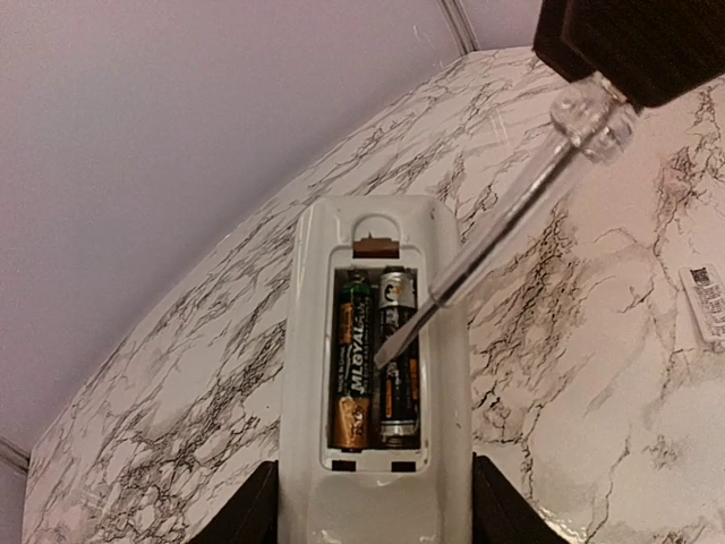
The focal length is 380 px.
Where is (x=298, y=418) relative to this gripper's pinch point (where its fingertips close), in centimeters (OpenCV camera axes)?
(-1.8, -2.0, -0.6)

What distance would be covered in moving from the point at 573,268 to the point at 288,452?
204 mm

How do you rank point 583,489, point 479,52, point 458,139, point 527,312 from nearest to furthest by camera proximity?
point 583,489 → point 527,312 → point 458,139 → point 479,52

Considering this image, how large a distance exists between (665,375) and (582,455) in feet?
0.187

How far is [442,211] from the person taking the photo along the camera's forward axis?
0.365 feet

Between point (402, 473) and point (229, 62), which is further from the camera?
point (229, 62)

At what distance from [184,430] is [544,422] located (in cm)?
27.8

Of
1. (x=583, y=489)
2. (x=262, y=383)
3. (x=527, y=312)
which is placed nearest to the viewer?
(x=583, y=489)

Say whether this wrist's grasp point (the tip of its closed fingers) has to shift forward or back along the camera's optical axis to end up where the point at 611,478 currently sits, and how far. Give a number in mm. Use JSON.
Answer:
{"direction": "forward", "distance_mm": 35}

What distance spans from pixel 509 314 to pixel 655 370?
93mm

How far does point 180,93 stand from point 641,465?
63.0cm

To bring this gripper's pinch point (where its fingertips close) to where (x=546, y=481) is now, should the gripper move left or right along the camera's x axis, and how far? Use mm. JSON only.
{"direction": "right", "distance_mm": 78}

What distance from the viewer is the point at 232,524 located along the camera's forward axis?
0.062 metres

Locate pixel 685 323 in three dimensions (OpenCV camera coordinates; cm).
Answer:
(16.5, 2.3, 15.2)

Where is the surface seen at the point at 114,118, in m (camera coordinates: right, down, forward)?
(-0.359, -0.228, 0.425)

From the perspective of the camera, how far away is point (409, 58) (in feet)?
2.128

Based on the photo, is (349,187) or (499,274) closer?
(499,274)

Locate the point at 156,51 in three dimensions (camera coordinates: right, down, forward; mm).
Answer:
(-305, -328, 424)

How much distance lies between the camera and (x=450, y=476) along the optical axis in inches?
3.12

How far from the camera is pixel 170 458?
0.267 m

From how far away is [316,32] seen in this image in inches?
21.31

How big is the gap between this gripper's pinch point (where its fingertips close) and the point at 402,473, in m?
0.019

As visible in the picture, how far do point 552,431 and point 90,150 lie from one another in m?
0.603

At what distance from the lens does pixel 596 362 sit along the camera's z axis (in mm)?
169

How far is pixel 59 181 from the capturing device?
0.405m

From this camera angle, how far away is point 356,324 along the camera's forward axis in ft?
0.317

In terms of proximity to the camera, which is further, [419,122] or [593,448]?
[419,122]
